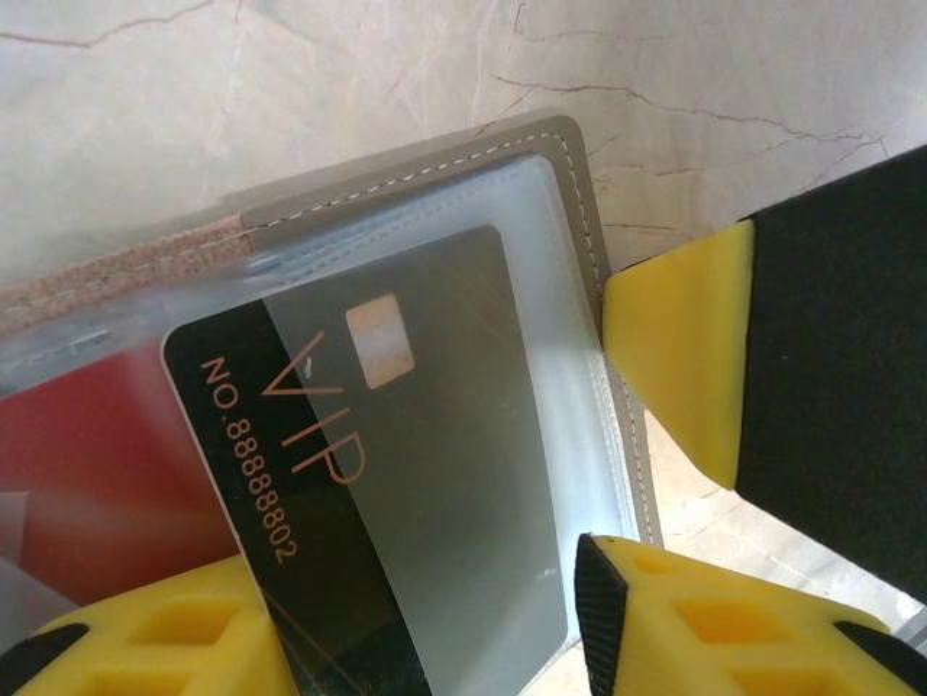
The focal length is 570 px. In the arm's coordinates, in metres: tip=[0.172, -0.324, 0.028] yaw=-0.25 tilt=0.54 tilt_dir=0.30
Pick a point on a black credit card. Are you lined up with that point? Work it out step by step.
Black credit card: at (433, 479)
Spot straight below the gripper: (460, 565)
Offset right in the image ~ -0.005 m
Offset up in the image ~ 0.017 m
Image right, in the arm's axes = (cos(yaw), sin(yaw)) = (cos(-0.25), sin(-0.25)) = (0.969, -0.247)
Image up, in the arm's axes = (-sin(yaw), cos(yaw)) = (0.247, 0.969)
Move = offset right * image right + offset up * image up = -0.005 * (0.969, -0.247) + 0.017 * (0.247, 0.969) = (-0.001, 0.018) m
New position = tip + move = (0.172, -0.324) + (-0.001, 0.018) = (0.171, -0.306) m
Distance to move = sqrt((-0.001)**2 + 0.018**2) = 0.018 m
Lined up (within 0.02 m)? 0.018 < 0.02, so yes
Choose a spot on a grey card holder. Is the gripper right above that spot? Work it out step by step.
Grey card holder: at (572, 189)
Spot straight below the gripper: (460, 565)
Offset right in the image ~ 0.028 m
Offset up in the image ~ 0.061 m
Image right, in the arm's axes = (cos(yaw), sin(yaw)) = (cos(-0.25), sin(-0.25)) = (0.969, -0.247)
Image up, in the arm's axes = (-sin(yaw), cos(yaw)) = (0.247, 0.969)
Move = offset right * image right + offset up * image up = 0.028 * (0.969, -0.247) + 0.061 * (0.247, 0.969) = (0.042, 0.052) m
New position = tip + move = (0.172, -0.324) + (0.042, 0.052) = (0.214, -0.272) m
Distance to move = sqrt(0.042**2 + 0.052**2) = 0.067 m
Lined up (within 0.02 m)? 0.067 >= 0.02, so no
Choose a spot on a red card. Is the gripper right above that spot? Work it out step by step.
Red card: at (87, 450)
Spot straight below the gripper: (460, 565)
Offset right in the image ~ -0.050 m
Offset up in the image ~ 0.026 m
Image right, in the arm's axes = (cos(yaw), sin(yaw)) = (cos(-0.25), sin(-0.25)) = (0.969, -0.247)
Image up, in the arm's axes = (-sin(yaw), cos(yaw)) = (0.247, 0.969)
Move = offset right * image right + offset up * image up = -0.050 * (0.969, -0.247) + 0.026 * (0.247, 0.969) = (-0.042, 0.038) m
New position = tip + move = (0.172, -0.324) + (-0.042, 0.038) = (0.130, -0.286) m
Distance to move = sqrt((-0.042)**2 + 0.038**2) = 0.057 m
Lined up (within 0.02 m)? 0.057 >= 0.02, so no
